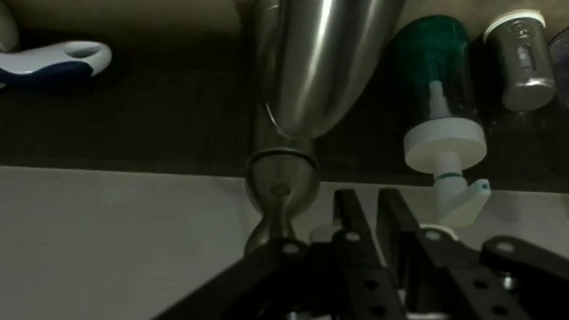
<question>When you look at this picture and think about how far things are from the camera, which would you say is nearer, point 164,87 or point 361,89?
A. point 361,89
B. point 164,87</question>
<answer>A</answer>
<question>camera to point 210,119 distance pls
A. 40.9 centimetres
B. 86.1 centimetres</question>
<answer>A</answer>
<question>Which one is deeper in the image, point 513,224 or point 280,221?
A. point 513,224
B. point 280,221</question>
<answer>A</answer>
